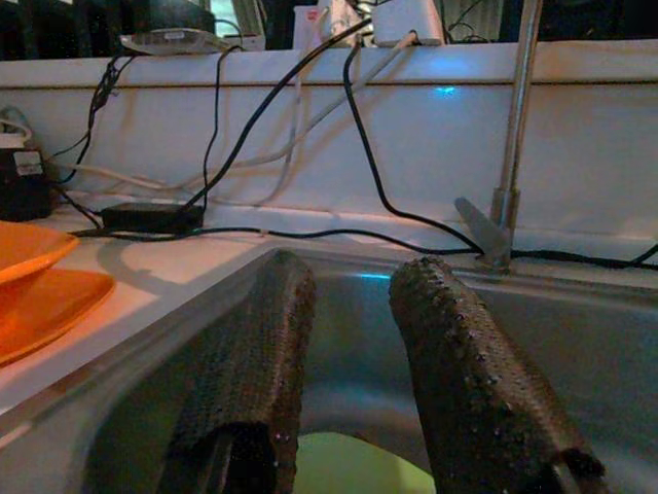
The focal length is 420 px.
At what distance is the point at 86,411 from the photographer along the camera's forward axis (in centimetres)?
22.9

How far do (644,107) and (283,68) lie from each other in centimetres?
39.1

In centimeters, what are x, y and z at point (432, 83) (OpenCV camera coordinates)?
(11.8, -18.0, 46.4)

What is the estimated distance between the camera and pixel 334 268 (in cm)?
46.2

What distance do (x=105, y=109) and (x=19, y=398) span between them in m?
0.49

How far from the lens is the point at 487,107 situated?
0.45m

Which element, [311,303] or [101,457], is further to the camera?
[101,457]

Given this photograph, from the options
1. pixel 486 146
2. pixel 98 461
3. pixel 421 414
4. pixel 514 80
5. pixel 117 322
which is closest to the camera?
pixel 421 414

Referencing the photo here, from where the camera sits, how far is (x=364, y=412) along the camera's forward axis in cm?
45.4

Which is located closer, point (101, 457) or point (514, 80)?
point (101, 457)

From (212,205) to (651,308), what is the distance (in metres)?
0.52

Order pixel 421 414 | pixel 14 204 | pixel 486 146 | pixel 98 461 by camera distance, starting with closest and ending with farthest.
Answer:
pixel 421 414, pixel 98 461, pixel 486 146, pixel 14 204

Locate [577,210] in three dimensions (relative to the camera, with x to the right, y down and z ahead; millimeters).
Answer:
(282, -37, 463)

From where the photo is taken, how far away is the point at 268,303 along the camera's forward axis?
0.08 m

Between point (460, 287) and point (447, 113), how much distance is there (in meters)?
0.43

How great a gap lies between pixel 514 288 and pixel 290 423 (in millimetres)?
406

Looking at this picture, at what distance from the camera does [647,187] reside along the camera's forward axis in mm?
434

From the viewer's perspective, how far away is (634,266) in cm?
44.6

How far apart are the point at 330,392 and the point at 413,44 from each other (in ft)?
1.29

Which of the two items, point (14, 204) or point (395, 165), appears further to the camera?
point (14, 204)

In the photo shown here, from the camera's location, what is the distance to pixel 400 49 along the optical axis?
16.70 inches

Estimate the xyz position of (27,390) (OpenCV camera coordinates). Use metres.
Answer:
(-0.179, 0.087, 0.245)

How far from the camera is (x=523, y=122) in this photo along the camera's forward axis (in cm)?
40.6
